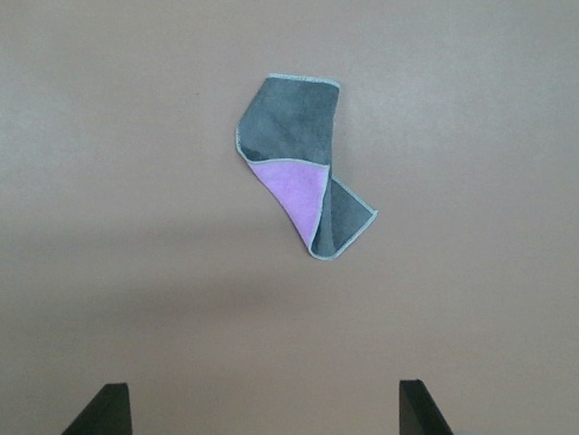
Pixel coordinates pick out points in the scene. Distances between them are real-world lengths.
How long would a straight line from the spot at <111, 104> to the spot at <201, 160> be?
14.2 cm.

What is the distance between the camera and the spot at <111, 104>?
62.1 cm.

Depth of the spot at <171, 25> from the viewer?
60.2 cm.

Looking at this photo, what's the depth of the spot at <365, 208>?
62.4 cm.

